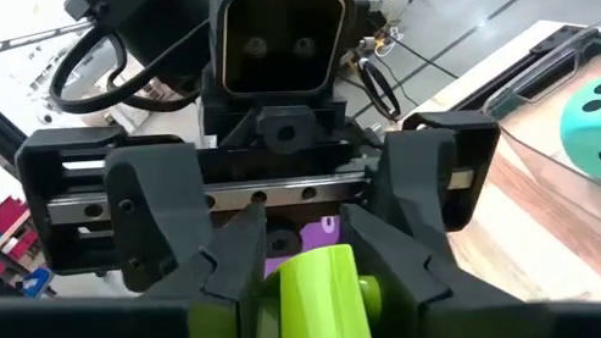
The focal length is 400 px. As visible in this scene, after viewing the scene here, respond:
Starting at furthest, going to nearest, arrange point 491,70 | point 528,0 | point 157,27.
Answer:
point 528,0 > point 491,70 > point 157,27

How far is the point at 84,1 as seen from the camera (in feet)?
0.568

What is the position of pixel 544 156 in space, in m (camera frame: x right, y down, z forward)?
(0.292, -0.015, 0.498)

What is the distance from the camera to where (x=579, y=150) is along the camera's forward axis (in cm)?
39.5

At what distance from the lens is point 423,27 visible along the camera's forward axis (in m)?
3.465

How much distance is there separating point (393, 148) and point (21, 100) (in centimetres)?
430.7

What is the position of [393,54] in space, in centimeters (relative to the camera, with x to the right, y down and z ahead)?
(79.9, -100.0, 347.4)

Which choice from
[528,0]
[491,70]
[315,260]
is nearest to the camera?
[315,260]

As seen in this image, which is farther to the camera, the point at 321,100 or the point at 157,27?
the point at 157,27

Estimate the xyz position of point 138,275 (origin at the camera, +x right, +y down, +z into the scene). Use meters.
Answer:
(-0.059, 0.038, 0.140)

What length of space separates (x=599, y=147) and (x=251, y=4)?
1.259ft

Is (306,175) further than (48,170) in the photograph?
Yes

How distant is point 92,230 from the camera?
15.2 centimetres

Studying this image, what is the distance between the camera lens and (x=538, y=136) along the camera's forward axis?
0.526m

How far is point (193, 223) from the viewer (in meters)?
0.117

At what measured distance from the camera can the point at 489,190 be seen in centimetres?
51.2

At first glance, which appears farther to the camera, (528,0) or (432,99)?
(528,0)

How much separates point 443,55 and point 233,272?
123.75 inches

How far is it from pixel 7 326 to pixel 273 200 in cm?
12.4

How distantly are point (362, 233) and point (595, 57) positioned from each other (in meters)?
0.634

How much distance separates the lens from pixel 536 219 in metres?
0.442

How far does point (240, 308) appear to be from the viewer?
0.207ft

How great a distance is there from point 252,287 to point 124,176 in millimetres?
69
